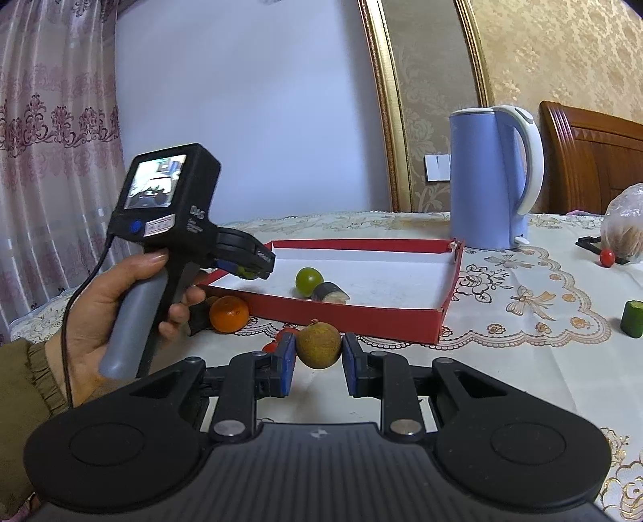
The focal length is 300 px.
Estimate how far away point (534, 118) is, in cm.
80.6
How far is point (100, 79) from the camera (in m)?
1.00
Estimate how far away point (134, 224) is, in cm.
19.5
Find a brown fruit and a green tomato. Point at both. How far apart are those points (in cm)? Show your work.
Brown fruit: pixel (318, 341), depth ≈ 13.0 cm
Green tomato: pixel (309, 278), depth ≈ 36.1 cm
Gap in the image plane ≈ 2.3 cm
Depth gap = 36.1 - 13.0 = 23.1 cm
Straight-line distance = √(gap in the image plane² + depth gap²) = √(2.3² + 23.1²) = 23.2 cm
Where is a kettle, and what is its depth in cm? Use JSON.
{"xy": [494, 192], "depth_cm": 40.4}
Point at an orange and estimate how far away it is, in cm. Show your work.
Location: (228, 312)
Edges: (229, 295), (229, 333)
Apparent size = 333 - 295 = 38 px
True size ≈ 4.2 cm
Depth = focal length × true size / apparent size = 300 × 4.2 / 38 = 33.2 cm
